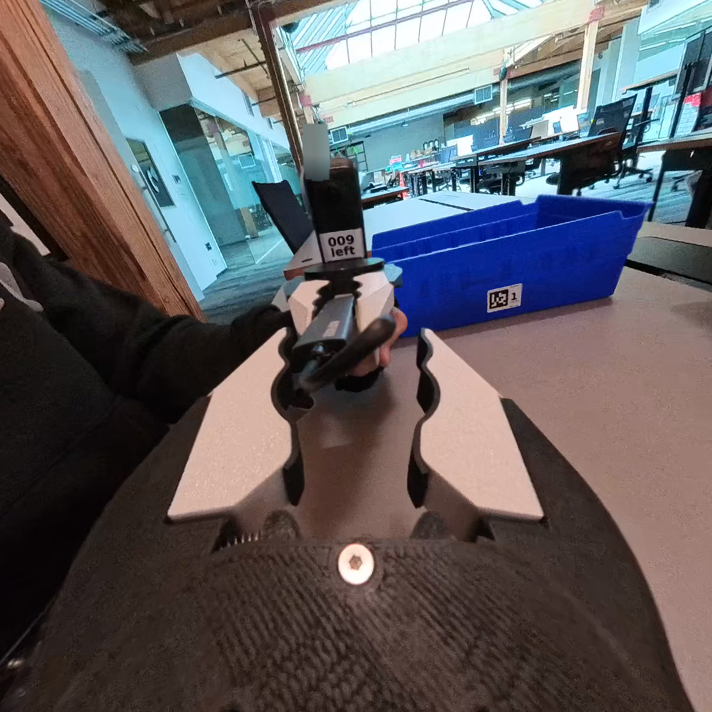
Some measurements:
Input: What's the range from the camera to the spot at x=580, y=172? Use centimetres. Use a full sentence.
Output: The distance from the camera to the spot at x=580, y=172 is 298.4 cm.
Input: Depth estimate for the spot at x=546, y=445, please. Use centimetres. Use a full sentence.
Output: The spot at x=546, y=445 appears at a camera distance of 7.5 cm.
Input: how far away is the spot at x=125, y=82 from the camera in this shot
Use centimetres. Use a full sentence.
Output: The spot at x=125, y=82 is at a depth of 377.7 cm.
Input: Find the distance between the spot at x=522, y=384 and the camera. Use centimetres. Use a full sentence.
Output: The depth of the spot at x=522, y=384 is 27.1 cm.
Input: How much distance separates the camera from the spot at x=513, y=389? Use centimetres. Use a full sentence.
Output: By my estimate, the spot at x=513, y=389 is 26.8 cm from the camera.
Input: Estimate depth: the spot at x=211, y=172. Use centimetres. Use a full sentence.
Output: The z-distance from the camera to the spot at x=211, y=172 is 489.8 cm.
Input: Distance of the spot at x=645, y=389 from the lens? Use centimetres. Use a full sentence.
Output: By my estimate, the spot at x=645, y=389 is 23.6 cm from the camera.
